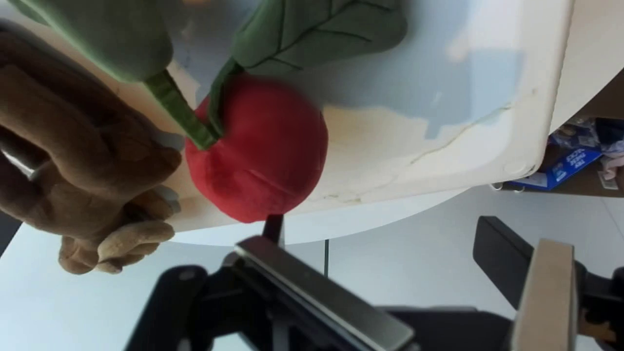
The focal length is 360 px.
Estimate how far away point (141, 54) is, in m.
0.14
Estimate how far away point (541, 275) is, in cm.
10.2
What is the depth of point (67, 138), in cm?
18.2
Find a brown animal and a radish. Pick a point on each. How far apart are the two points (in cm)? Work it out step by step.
Brown animal: pixel (73, 161), depth ≈ 18.8 cm
Radish: pixel (259, 150), depth ≈ 16.6 cm
Offset in the image plane ≈ 10.1 cm
Depth offset = 18.8 - 16.6 = 2.2 cm
Distance = √(offset in the image plane² + depth offset²) = √(10.1² + 2.2²) = 10.3 cm
